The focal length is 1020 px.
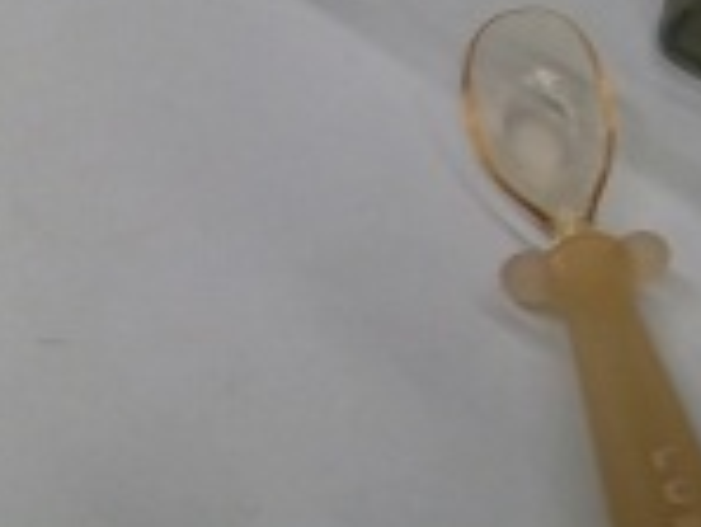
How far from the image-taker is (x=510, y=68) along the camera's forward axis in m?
0.211

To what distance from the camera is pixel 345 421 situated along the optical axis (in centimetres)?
16.3

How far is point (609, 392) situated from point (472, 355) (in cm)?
2.4

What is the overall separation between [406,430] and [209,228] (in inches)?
2.13

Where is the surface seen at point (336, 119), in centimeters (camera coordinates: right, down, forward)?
(-0.3, -2.9, 20.3)

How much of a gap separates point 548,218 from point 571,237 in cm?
1.2

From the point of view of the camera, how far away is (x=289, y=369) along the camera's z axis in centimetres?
16.9

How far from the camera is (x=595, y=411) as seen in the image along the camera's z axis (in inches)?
6.18

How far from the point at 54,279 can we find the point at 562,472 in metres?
0.093

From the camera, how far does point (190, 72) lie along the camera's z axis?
0.213 metres

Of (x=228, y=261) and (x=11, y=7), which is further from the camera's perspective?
(x=11, y=7)

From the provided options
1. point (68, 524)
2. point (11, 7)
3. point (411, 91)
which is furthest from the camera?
point (11, 7)

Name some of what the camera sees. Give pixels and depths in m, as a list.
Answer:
- plastic spoon (623, 374): 0.156 m

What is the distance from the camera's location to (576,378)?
0.548ft

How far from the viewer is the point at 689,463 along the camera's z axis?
5.64 inches

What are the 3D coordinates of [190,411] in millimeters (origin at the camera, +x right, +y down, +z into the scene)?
(-26, 24, 164)

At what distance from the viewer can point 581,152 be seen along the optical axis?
0.644ft

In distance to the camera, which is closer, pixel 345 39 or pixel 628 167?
pixel 628 167
